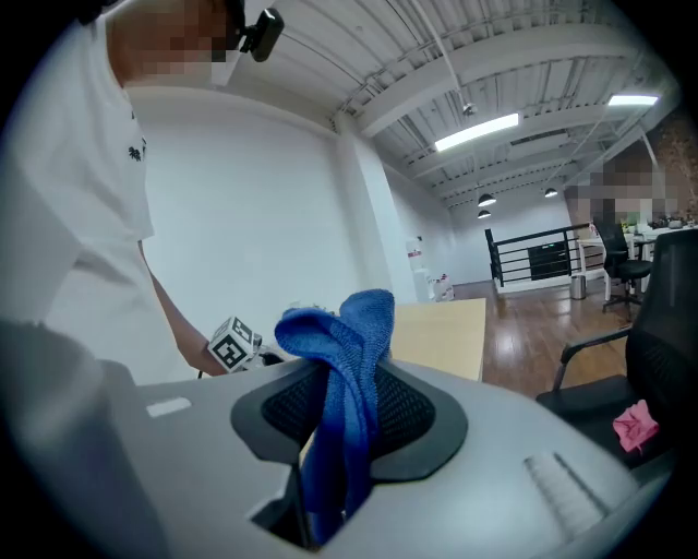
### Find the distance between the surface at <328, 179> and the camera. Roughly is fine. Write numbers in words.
one hundred forty-eight centimetres

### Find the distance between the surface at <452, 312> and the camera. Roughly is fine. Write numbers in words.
seventy-two centimetres

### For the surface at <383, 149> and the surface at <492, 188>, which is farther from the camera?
the surface at <492, 188>

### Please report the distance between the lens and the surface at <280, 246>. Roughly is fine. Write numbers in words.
one hundred seven centimetres

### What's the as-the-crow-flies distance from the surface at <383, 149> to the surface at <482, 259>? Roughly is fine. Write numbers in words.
four hundred sixty centimetres

